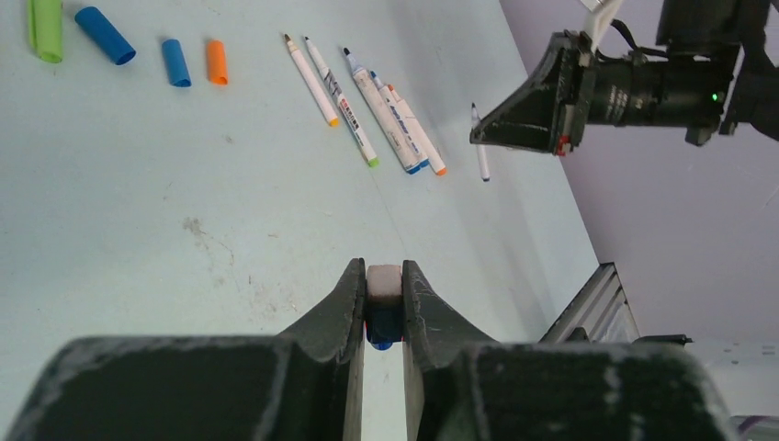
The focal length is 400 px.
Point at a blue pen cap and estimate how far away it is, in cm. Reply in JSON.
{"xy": [171, 46], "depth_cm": 26.8}
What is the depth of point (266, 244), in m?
0.29
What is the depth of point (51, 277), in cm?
20.6
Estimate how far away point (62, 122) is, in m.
0.22
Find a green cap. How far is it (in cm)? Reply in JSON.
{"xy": [50, 41], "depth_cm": 22.2}
